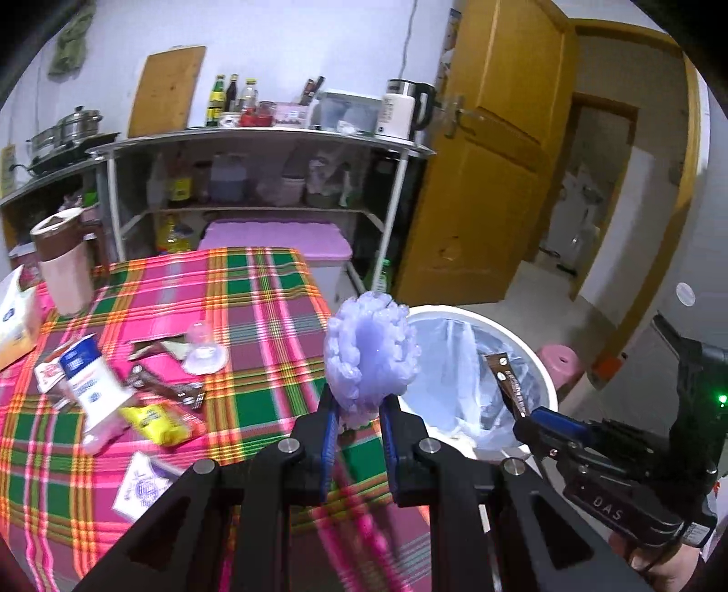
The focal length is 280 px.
So how far away from us is the point at <447, 186> in this picture?
(A) 98.6 centimetres (B) 59.0 centimetres
Answer: A
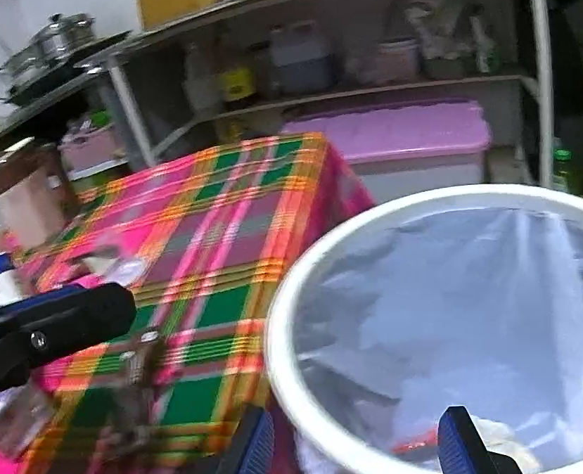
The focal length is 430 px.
So how far away from us is the point at <301, 91> in this picture?
(A) 507.8 centimetres (B) 1024.7 centimetres (C) 124.7 centimetres (D) 251.6 centimetres
Answer: C
